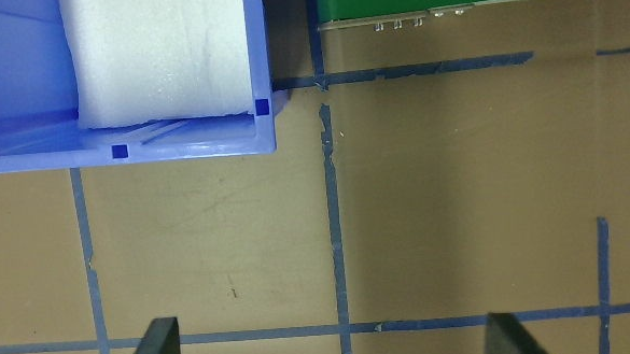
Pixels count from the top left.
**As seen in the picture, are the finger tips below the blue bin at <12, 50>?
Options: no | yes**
yes

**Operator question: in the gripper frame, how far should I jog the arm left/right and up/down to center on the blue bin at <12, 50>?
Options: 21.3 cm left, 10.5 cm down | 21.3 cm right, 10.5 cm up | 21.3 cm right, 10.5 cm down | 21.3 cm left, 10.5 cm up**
21.3 cm left, 10.5 cm up

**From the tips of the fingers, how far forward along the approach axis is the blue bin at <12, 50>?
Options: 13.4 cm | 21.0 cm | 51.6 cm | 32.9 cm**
21.0 cm

